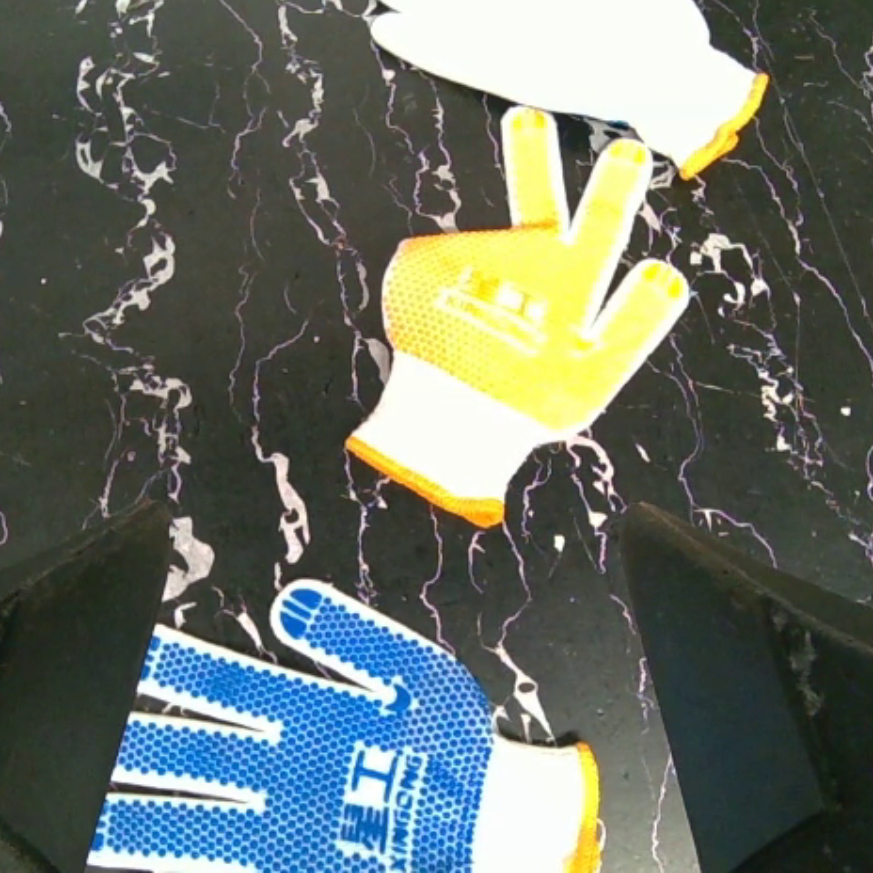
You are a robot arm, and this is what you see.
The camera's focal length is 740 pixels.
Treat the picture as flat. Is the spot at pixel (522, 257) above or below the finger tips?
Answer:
above
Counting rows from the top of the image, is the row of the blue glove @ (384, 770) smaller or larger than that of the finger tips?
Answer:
larger
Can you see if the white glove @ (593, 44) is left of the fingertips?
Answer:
no
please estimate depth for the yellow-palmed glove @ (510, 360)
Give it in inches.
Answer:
13.3 inches
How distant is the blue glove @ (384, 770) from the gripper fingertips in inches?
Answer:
8.1 inches
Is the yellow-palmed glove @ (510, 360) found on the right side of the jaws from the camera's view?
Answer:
yes
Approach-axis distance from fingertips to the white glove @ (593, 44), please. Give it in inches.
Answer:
13.2 inches
